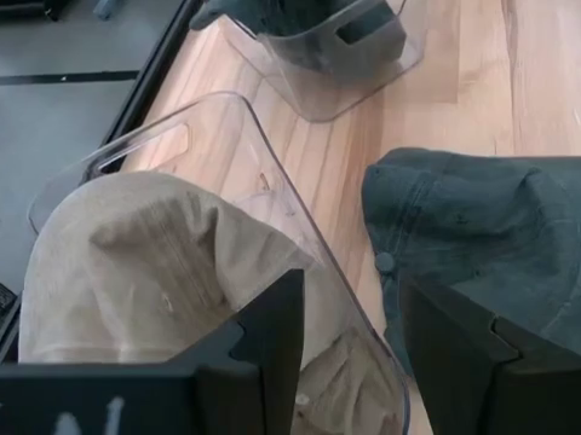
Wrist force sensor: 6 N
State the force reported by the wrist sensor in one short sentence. The wrist sensor reports a force of 6 N.
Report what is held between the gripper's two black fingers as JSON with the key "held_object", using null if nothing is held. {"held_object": null}
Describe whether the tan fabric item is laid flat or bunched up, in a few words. bunched up
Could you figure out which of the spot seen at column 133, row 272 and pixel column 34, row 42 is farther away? pixel column 34, row 42
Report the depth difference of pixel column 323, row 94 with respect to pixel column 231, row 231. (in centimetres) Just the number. 20.3
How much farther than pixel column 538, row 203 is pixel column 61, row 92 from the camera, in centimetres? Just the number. 189.3
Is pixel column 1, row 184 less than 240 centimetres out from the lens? Yes.
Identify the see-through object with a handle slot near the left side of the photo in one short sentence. It is a clear plastic bin.
